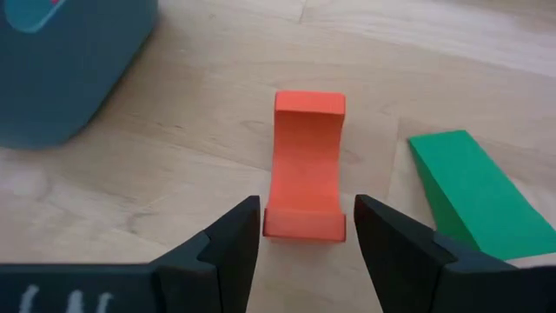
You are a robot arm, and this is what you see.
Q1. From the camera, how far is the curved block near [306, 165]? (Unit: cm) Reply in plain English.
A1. The distance from the camera to the curved block near [306, 165] is 12.3cm.

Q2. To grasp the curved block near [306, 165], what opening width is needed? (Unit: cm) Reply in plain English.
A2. Edge to edge, the curved block near [306, 165] spans 2.9cm.

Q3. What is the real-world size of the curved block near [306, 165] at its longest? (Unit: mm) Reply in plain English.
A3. Physically, the curved block near [306, 165] is about 59mm in length.

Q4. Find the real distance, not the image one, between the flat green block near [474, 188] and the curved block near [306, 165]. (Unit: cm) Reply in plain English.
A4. The 3D distance between the flat green block near [474, 188] and the curved block near [306, 165] comes to 6.9cm.

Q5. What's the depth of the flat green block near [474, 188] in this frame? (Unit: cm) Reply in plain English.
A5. The camera sees the flat green block near [474, 188] at a depth of 11.4cm.

